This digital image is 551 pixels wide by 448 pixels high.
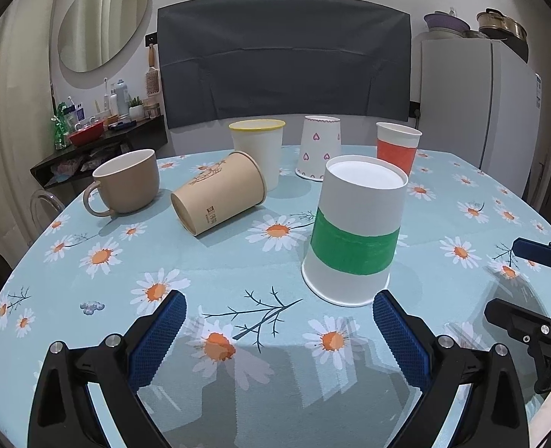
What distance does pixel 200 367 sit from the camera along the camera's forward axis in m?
0.12

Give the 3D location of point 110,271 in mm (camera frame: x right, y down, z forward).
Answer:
(-166, 47, 188)

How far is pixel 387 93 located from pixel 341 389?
1.18 m

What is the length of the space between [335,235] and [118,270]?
8.01 inches

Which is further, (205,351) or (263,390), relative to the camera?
(205,351)

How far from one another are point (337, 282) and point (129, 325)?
160mm

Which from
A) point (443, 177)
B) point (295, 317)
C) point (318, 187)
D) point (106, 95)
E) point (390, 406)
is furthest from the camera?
point (106, 95)

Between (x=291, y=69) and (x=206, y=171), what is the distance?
84.9 centimetres

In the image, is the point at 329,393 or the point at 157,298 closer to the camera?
the point at 329,393

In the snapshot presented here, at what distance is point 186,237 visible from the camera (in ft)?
0.77

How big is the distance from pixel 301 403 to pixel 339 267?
8.9 centimetres

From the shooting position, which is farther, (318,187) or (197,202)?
(318,187)

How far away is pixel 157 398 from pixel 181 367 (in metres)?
0.03

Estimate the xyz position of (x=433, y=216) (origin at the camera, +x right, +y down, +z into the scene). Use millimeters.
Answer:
(206, -11, 254)

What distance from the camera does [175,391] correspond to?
0.342 feet

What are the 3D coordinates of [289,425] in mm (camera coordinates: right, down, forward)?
(7, 108, 90)

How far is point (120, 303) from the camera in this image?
0.16 m

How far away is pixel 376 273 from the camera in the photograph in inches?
5.71

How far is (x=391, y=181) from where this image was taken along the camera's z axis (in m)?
0.12

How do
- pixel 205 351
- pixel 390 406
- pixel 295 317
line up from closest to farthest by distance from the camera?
pixel 390 406, pixel 205 351, pixel 295 317

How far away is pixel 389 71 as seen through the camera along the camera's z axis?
0.83 meters

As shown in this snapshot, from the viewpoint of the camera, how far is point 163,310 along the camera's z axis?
0.09m

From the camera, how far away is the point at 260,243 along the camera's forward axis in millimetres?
223
